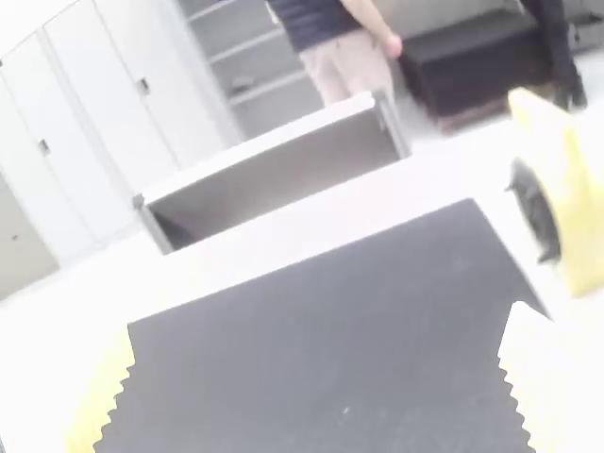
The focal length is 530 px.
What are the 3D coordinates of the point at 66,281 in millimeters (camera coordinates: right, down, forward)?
(-2035, 380, 3940)

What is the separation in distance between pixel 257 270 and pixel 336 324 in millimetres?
279

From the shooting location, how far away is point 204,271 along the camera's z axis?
3.360 ft

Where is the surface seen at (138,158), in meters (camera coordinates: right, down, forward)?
(-1.310, -0.602, 3.794)

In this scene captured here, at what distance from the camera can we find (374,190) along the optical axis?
1031mm

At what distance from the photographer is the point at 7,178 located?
150.44 inches

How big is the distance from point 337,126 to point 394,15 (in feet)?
9.413

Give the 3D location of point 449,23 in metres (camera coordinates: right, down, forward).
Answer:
(1.132, -1.715, 3.734)

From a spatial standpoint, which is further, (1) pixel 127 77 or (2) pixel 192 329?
(1) pixel 127 77

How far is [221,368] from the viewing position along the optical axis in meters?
0.708

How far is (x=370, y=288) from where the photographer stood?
28.74 inches

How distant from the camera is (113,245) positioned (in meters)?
4.145

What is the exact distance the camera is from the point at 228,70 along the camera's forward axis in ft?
12.638

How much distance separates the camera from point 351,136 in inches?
56.12

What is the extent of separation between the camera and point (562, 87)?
2694 millimetres

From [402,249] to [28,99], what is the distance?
3.804m

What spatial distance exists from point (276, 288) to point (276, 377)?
213 mm

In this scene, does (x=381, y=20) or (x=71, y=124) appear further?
(x=71, y=124)

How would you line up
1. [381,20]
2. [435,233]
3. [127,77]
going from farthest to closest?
1. [127,77]
2. [381,20]
3. [435,233]

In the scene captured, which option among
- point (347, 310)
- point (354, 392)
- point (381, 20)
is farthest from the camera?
point (381, 20)

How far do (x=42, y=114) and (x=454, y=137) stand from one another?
308.9 cm

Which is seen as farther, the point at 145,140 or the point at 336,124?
the point at 145,140

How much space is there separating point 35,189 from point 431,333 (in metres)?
4.161
